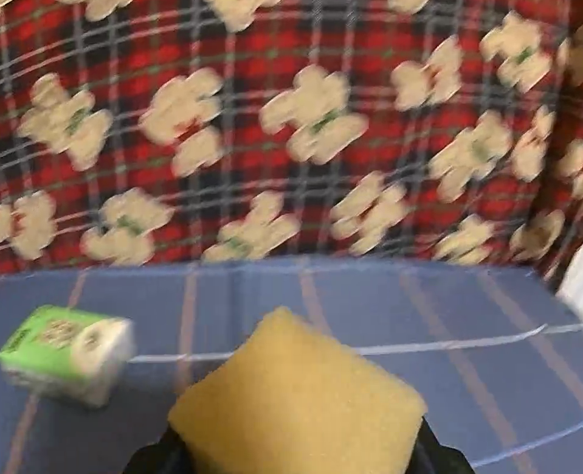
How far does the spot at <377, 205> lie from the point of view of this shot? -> 0.31 m.
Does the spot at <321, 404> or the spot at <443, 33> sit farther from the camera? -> The spot at <443, 33>.
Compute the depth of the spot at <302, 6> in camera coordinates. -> 0.23 m.
